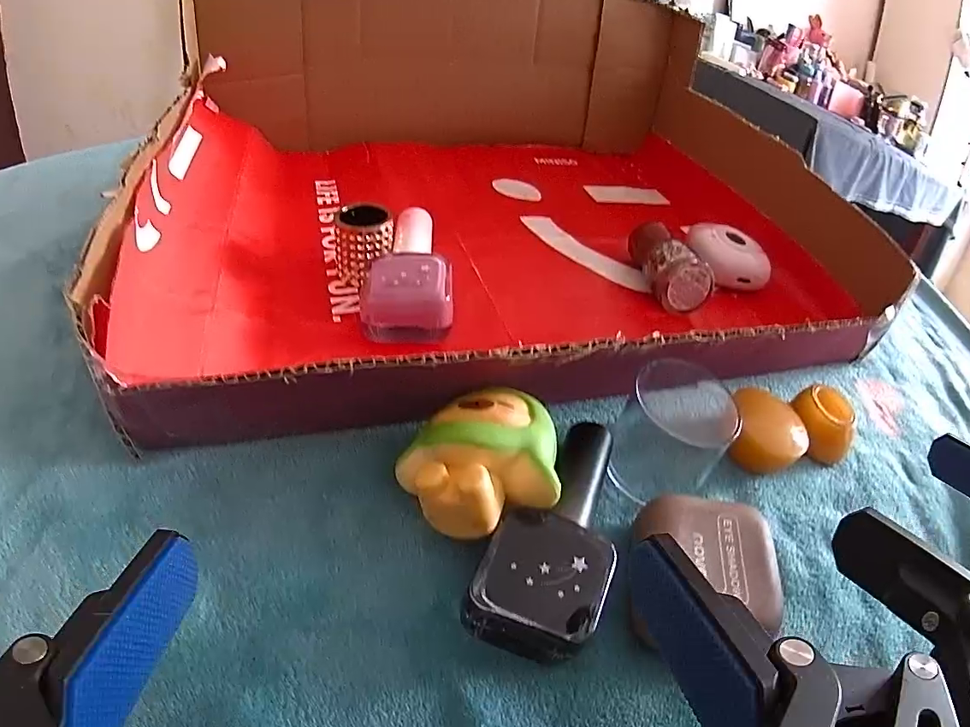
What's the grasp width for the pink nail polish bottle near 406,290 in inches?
1.3 inches
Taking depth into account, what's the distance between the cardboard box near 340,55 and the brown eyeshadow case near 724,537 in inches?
13.5 inches
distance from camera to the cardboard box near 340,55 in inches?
11.8 inches
